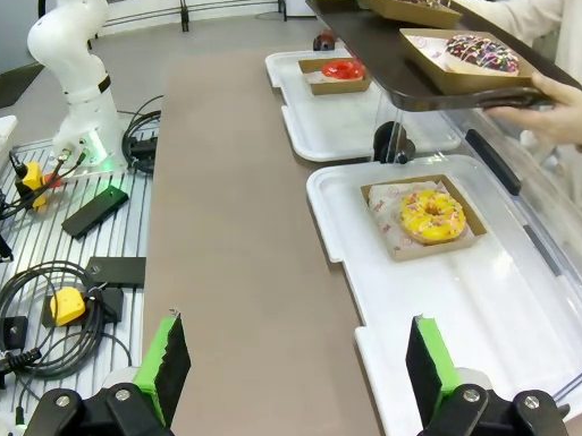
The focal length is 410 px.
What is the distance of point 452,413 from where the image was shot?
0.276 ft

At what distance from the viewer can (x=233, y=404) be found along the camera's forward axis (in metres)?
0.397

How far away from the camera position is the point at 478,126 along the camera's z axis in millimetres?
424

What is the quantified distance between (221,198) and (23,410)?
467 millimetres

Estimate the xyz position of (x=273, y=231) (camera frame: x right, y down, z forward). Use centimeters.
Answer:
(-2.4, 1.9, 57.2)

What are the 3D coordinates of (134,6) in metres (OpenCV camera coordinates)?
(-1.523, -2.077, 3.450)

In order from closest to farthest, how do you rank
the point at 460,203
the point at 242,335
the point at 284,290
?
the point at 242,335
the point at 284,290
the point at 460,203

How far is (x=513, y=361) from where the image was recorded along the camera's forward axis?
1.336 feet

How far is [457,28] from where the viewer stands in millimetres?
579

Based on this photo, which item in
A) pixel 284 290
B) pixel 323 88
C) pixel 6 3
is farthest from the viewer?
pixel 6 3

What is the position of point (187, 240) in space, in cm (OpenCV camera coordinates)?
(-14.4, 3.2, 56.3)

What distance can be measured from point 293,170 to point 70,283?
44.9cm

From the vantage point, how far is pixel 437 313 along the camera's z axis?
0.463 m

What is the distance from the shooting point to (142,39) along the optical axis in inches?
135.50

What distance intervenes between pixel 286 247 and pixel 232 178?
174 millimetres

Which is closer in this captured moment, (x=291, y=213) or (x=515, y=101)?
(x=515, y=101)

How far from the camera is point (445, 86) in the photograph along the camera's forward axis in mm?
403

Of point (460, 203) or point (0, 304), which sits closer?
point (460, 203)

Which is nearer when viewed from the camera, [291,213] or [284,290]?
[284,290]

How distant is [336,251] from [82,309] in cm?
42.4

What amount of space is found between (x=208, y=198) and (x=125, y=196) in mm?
309

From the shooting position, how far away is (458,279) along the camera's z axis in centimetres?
49.9

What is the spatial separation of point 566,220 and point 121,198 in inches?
31.45
